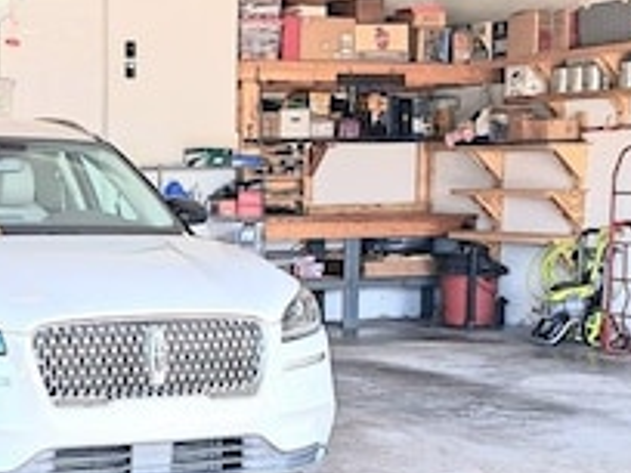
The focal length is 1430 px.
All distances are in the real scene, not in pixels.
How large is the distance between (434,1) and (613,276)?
3252 millimetres

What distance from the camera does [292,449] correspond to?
4.63 meters

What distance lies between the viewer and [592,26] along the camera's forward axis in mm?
10870

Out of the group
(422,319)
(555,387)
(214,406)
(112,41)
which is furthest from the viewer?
(422,319)

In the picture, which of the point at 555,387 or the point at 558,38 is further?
the point at 558,38

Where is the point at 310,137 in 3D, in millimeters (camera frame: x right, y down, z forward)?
(-49, -771, 11398)

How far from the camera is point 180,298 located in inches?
175

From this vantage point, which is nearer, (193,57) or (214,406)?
(214,406)

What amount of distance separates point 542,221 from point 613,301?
99 cm

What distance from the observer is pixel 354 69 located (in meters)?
11.5

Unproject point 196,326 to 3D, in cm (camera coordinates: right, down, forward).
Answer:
(-37, 28, 444)

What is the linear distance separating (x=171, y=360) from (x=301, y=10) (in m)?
7.16

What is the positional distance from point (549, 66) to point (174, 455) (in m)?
7.47

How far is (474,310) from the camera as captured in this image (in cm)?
1170

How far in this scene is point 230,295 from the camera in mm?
4567

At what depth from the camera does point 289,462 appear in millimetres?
4638

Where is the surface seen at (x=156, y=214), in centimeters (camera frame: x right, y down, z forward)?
(-62, -9, 557)

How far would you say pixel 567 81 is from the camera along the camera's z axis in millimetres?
11081

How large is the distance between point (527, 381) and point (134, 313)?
4.73 m

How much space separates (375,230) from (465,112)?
1.74m

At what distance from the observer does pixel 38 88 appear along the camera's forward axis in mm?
9895

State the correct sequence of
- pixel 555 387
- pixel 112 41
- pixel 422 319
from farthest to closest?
pixel 422 319, pixel 112 41, pixel 555 387

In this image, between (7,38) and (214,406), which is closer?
(214,406)
